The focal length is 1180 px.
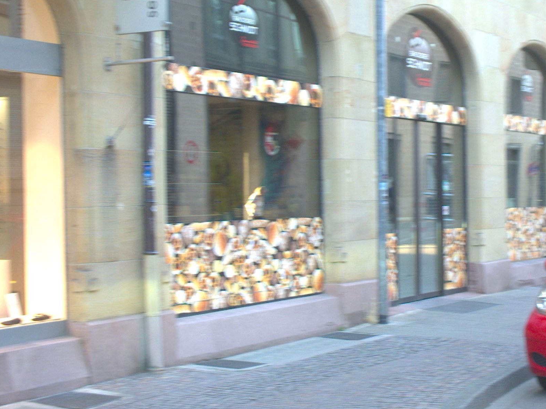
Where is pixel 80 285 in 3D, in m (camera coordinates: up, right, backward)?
(-0.62, -1.47, -9.04)

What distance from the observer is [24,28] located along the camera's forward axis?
9571 millimetres

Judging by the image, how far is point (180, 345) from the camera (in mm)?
9769

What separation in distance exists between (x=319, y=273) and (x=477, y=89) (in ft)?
16.2

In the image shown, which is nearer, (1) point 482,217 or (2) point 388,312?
(2) point 388,312

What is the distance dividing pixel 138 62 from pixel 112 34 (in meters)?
0.39

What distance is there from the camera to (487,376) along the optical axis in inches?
378

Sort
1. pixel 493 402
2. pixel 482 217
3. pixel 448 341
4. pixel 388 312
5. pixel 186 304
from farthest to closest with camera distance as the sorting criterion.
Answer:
pixel 482 217 > pixel 388 312 > pixel 448 341 > pixel 186 304 > pixel 493 402

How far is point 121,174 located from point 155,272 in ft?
2.79

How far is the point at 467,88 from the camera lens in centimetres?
1613

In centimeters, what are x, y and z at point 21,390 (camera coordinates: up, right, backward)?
(-129, -175, -823)

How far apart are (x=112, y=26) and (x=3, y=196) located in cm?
189

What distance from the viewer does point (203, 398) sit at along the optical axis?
877 centimetres

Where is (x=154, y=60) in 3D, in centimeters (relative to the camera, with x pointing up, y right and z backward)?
(115, -95, -948)

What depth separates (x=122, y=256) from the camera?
30.3ft

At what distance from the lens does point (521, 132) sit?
17.5m

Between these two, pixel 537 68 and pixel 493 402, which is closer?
pixel 493 402

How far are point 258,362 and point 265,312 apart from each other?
0.78 m

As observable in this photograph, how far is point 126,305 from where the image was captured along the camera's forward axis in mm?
9255

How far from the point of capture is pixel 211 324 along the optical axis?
34.1 ft

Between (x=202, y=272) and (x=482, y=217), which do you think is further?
(x=482, y=217)

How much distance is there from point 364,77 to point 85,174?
15.0ft

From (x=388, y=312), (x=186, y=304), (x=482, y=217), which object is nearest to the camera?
(x=186, y=304)
